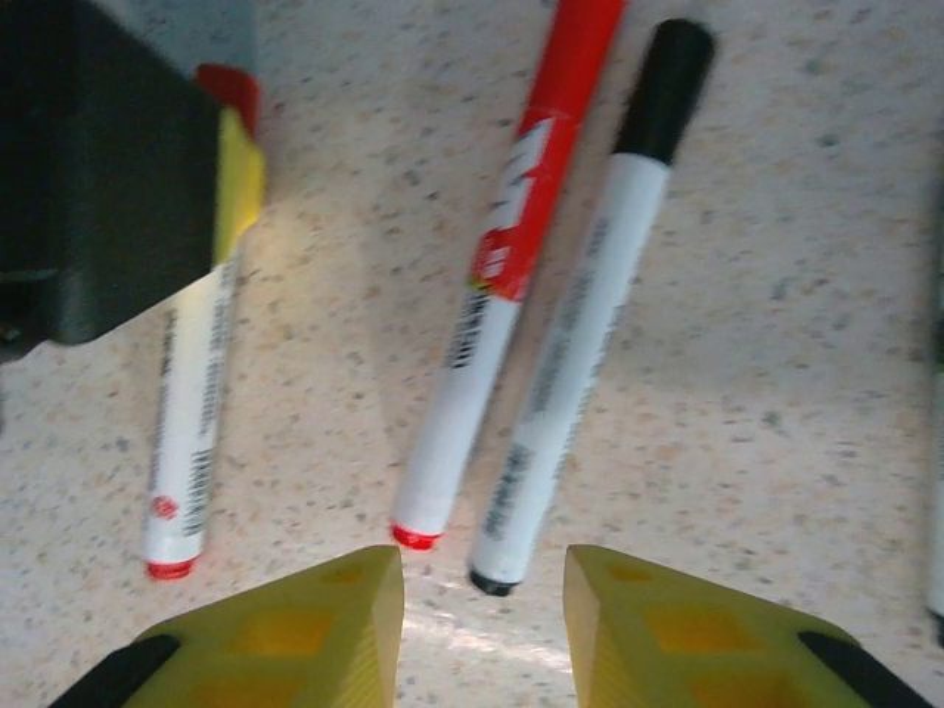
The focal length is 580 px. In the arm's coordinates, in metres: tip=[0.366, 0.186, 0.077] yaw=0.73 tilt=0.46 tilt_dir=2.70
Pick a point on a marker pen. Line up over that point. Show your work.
Marker pen: at (680, 55)
Going straight down, the gripper lands at: (520, 493)
Gap right in the image ≈ 0.037 m
Gap up in the image ≈ 0.101 m
Image right, in the arm's axes = (cos(yaw), sin(yaw)) = (cos(0.73), sin(0.73)) = (0.745, 0.667)
Image up, in the arm's axes = (-sin(yaw), cos(yaw)) = (-0.667, 0.745)
Move = gap right × image right + gap up × image up = 0.037 × (0.745, 0.667) + 0.101 × (-0.667, 0.745) = (-0.040, 0.100) m
New position = tip + move = (0.366, 0.186) + (-0.040, 0.100) = (0.326, 0.286) m
Length of the move = √((-0.040)² + 0.100²) = 0.108 m
Lined up before the move (within 0.02 m)? 0.108 ≥ 0.02, so no
